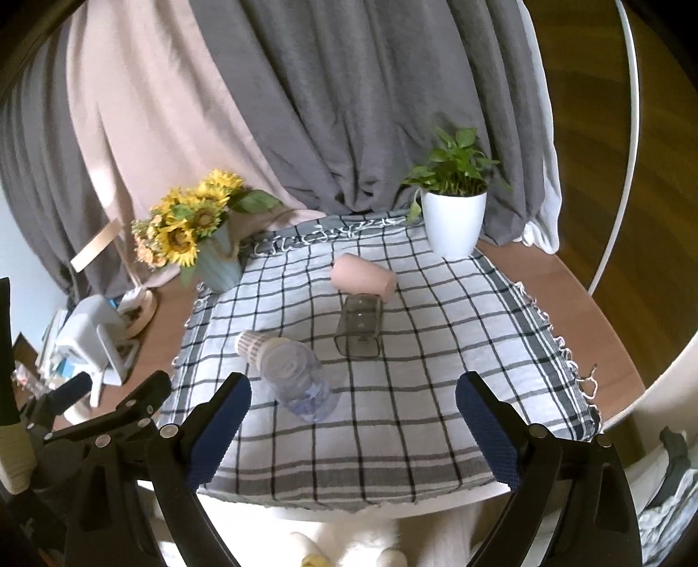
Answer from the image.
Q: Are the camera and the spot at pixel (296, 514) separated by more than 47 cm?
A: No.
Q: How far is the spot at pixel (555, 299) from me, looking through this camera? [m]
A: 0.427 m.
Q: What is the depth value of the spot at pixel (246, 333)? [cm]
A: 43.0 cm.
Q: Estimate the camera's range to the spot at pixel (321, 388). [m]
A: 0.298 m.
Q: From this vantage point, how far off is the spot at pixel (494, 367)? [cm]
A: 36.0 cm.
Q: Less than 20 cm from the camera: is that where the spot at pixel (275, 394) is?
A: No.
